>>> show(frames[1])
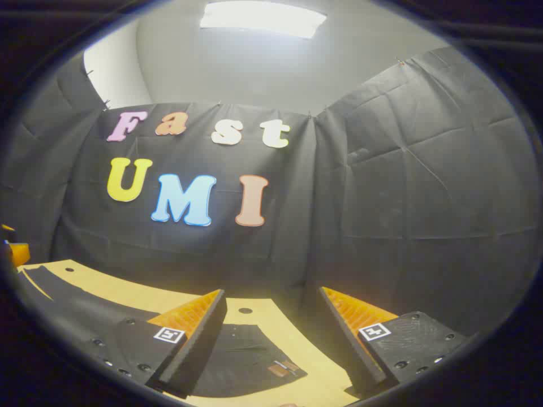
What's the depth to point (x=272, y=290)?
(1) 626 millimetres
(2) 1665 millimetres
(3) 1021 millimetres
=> (3)
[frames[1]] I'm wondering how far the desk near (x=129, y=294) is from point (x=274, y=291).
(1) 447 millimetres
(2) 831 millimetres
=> (2)
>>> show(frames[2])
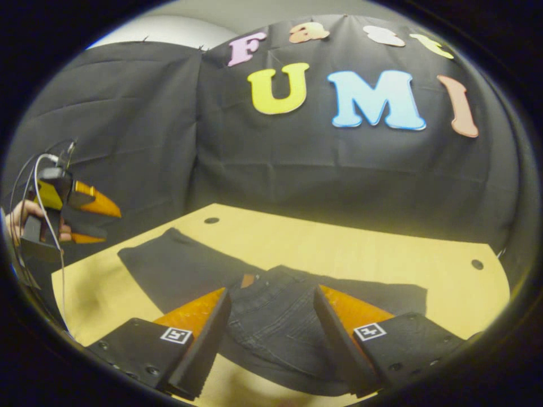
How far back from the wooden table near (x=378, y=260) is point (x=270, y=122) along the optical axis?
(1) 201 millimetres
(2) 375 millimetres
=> (2)
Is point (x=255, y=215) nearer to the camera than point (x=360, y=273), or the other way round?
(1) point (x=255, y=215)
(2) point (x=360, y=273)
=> (2)
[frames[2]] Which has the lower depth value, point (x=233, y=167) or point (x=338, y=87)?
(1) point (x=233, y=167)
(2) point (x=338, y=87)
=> (2)
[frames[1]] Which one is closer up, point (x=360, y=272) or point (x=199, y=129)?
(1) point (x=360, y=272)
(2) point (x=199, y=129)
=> (1)
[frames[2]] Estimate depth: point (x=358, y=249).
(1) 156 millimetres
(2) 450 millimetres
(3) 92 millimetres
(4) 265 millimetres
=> (2)
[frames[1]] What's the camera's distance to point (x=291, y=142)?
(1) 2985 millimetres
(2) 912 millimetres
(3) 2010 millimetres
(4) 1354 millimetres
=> (4)
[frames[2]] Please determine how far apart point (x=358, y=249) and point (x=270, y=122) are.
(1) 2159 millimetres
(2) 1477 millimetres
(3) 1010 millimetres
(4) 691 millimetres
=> (4)
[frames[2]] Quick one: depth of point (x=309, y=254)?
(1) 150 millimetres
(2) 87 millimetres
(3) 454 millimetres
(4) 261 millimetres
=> (3)
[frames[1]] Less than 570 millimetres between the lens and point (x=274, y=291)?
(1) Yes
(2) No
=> (2)
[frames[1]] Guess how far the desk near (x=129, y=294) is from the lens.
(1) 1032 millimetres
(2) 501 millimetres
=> (2)
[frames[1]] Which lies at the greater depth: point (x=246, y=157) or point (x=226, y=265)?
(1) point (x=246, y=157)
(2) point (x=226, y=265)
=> (1)
